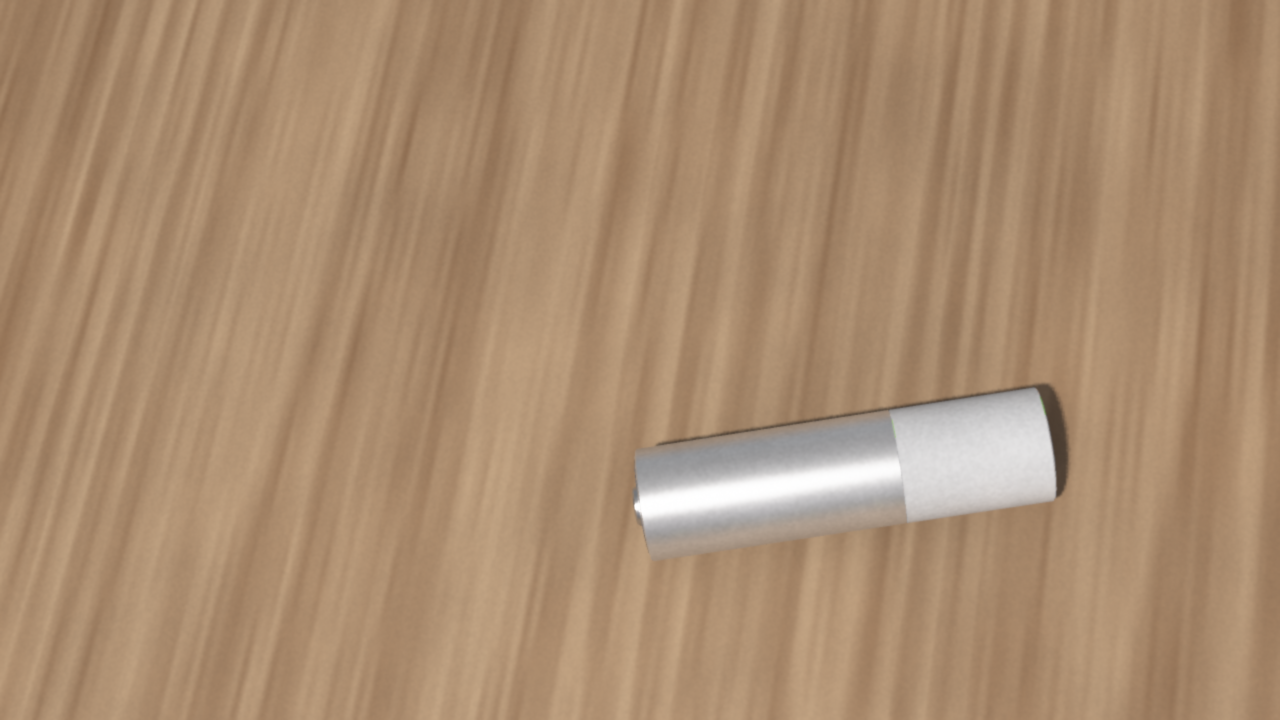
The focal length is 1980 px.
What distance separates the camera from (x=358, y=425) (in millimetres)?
341

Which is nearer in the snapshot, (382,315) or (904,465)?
(904,465)

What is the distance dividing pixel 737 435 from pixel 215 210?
109 mm

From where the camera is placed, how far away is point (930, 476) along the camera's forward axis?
307 millimetres

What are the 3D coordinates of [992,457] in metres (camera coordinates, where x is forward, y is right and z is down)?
(0.306, 0.055, 0.015)

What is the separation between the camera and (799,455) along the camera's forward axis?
310mm

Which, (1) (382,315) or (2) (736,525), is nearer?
(2) (736,525)

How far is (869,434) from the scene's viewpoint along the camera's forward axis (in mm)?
310

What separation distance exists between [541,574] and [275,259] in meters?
0.077

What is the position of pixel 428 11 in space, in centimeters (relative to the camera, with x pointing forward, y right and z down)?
(36.8, -3.9, -6.5)

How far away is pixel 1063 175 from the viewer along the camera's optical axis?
34.1cm

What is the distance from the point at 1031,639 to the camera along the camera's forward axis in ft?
1.028

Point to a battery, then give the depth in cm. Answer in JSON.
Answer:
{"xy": [844, 474], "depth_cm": 30.8}

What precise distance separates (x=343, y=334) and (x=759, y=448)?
0.081 meters

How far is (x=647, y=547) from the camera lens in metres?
0.314

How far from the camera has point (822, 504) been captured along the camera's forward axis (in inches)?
12.17

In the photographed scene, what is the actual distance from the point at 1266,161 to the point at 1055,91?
38 mm

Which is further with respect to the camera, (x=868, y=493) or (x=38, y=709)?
(x=38, y=709)
